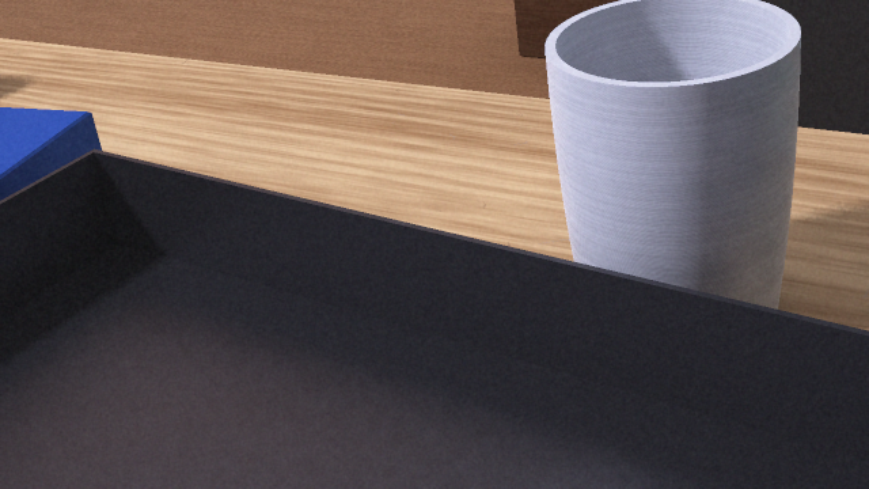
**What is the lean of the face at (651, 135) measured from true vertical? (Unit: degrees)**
1

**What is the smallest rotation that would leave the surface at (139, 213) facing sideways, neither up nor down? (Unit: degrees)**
0

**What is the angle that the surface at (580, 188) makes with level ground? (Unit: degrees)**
87

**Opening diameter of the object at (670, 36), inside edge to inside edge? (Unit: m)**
0.05

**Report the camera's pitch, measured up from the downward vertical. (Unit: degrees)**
61

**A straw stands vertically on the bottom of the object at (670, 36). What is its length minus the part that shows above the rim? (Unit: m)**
0.07

